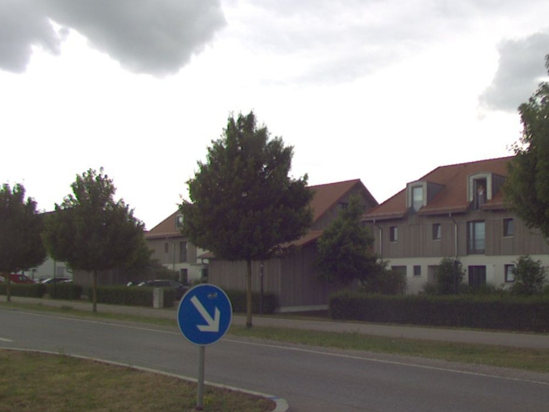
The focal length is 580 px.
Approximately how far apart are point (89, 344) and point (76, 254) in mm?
15955

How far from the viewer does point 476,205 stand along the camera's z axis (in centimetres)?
3734

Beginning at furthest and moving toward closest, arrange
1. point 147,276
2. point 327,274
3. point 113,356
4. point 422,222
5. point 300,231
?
point 147,276
point 422,222
point 327,274
point 300,231
point 113,356

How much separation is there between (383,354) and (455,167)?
34883 millimetres

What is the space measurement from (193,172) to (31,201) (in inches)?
939

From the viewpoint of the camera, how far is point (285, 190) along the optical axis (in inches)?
744

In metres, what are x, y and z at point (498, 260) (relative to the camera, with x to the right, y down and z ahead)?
(14.28, 3.31, 35.40)

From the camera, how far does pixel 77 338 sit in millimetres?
13945

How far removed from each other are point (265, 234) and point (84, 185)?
43.4 feet

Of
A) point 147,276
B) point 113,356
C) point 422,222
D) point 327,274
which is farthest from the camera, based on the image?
point 147,276

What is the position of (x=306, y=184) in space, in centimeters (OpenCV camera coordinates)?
(111, -69, 1919)

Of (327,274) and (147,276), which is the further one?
(147,276)

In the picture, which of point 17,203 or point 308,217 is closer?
point 308,217

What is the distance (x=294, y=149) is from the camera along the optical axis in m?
20.1

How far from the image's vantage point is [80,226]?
88.2ft

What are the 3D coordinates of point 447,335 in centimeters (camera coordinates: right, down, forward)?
(561, 406, 1799)

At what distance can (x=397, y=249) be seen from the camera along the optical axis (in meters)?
41.4

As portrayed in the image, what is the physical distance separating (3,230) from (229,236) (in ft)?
75.8

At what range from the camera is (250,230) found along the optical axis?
18176 millimetres

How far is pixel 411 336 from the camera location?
18.2 m

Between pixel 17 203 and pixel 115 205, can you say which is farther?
pixel 17 203

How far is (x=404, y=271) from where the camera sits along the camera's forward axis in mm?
41219

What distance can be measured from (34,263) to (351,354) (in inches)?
1208
